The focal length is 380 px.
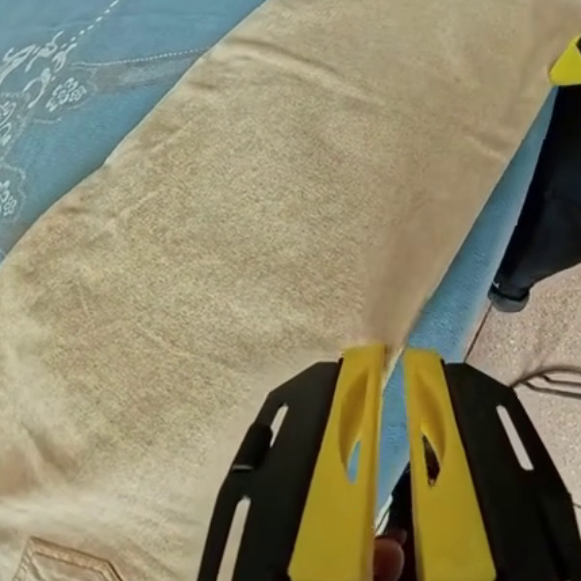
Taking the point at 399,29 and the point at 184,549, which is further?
the point at 399,29

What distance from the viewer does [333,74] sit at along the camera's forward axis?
236mm

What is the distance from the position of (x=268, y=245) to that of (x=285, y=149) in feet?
0.202

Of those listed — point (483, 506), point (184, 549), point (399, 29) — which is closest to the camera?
point (483, 506)

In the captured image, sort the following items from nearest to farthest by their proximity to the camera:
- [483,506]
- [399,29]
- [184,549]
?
1. [483,506]
2. [184,549]
3. [399,29]

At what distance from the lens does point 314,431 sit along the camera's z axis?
0.087 meters

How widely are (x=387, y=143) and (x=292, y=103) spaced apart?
0.068 meters

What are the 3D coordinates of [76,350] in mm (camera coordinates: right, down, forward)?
(-135, 31, 223)

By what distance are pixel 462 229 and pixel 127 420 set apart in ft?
0.718

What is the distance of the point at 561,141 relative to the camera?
0.738 feet

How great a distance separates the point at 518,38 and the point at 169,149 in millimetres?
253

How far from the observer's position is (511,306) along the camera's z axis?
582 millimetres

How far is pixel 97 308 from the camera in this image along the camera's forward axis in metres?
0.228

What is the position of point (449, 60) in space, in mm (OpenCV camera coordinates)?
(94, -161, 222)

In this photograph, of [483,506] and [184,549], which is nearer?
[483,506]

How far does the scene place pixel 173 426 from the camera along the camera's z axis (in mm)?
200

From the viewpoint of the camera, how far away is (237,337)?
20.4 centimetres

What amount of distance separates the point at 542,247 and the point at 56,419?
0.433 metres

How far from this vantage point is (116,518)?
19.4 cm

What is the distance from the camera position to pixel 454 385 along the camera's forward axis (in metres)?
0.094

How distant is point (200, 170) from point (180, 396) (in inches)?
5.24

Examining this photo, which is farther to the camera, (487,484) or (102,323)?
(102,323)

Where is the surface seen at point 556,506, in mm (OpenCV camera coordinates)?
(52, 43, 55)
